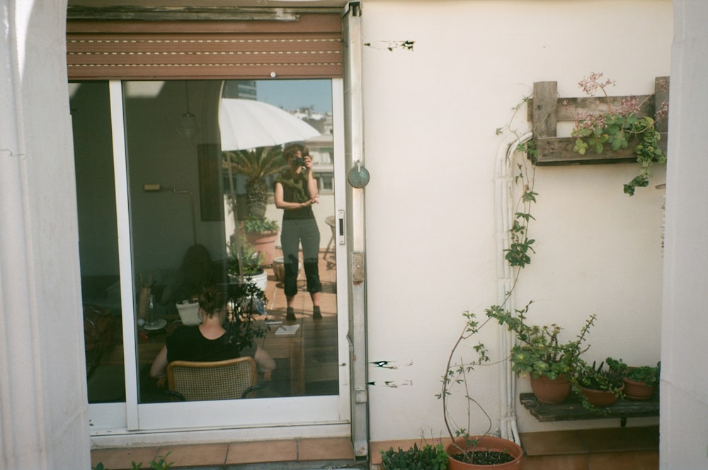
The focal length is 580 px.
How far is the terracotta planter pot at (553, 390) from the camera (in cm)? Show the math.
Opposite edges: (531, 387), (572, 387)
True size ≈ 23.0 cm
Size in pixels = 572 - 531 = 41 px
Distance = focal length · true size / size in pixels = 580 · 23.0 / 41 = 325.4 cm
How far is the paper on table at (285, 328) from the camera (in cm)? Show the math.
Opposite edges: (275, 331), (298, 328)
True size ≈ 15.2 cm
Size in pixels = √((298 - 275)² + (331 - 328)²) = 23 px
Distance = focal length · true size / size in pixels = 580 · 15.2 / 23 = 383.3 cm
